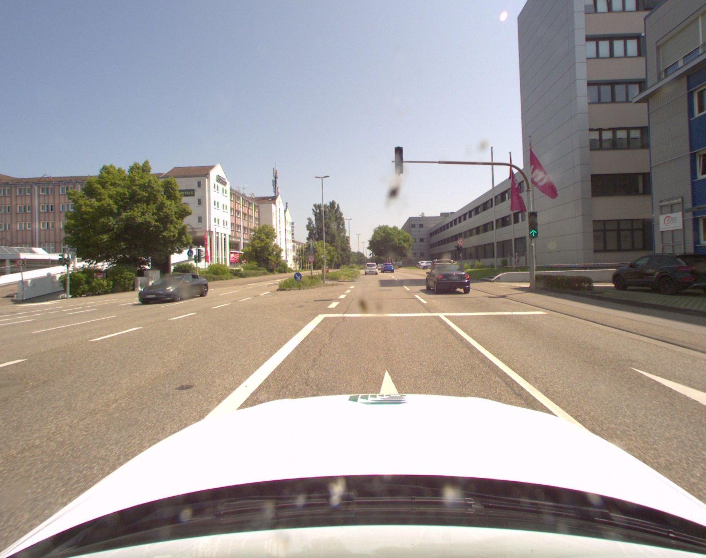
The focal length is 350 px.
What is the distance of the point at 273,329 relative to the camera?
848 centimetres

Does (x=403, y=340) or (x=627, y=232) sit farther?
(x=627, y=232)

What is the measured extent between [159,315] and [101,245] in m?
18.5

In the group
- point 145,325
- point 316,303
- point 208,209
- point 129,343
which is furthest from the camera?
point 208,209

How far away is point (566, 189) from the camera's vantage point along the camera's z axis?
25.4 meters

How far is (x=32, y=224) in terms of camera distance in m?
61.6

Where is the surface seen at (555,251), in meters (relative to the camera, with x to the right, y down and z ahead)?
(16.37, -2.23, 27.46)

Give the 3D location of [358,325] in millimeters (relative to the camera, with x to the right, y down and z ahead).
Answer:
(154, 1109, 8790)

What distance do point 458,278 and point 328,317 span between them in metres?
7.84

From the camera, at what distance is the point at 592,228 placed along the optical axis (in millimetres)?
23420

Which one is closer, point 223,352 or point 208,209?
point 223,352

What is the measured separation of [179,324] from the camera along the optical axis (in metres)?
10.0

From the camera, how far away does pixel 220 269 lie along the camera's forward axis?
142ft

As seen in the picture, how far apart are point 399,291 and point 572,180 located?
16608 mm

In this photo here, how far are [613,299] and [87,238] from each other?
33.0m

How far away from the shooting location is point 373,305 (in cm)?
1263

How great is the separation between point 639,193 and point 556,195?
621 cm

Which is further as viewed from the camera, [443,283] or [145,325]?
[443,283]

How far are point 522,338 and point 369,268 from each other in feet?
123

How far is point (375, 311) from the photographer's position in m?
11.1

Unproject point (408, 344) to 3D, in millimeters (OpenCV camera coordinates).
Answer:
(1036, 1184, 6497)

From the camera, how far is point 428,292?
1786 centimetres

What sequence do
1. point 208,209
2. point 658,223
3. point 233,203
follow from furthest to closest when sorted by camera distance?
point 233,203 > point 208,209 > point 658,223
